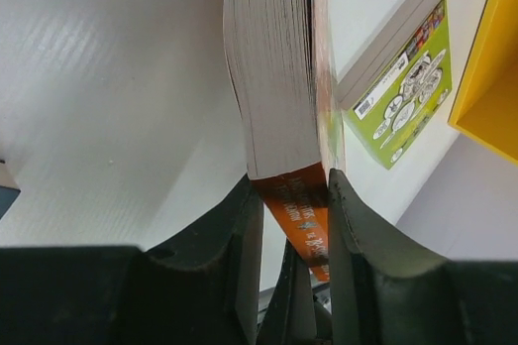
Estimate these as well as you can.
<question>Measuring horizontal pixel position from the image's left edge, is the orange book @ (276, 29) nearer to that edge than the green book @ (397, 83)?</question>
<answer>Yes.</answer>
<question>A vertical partition drawn in the image halfway between the green book @ (397, 83) and the orange book @ (276, 29) splits the picture in two. Which part holds the orange book @ (276, 29): right or left?</question>
<answer>Left.</answer>
<question>With only the camera's flash lighting them and equally reflective surfaces, which should I tell someone will look dimmer, the green book @ (397, 83) or the orange book @ (276, 29)?</question>
<answer>The green book.</answer>
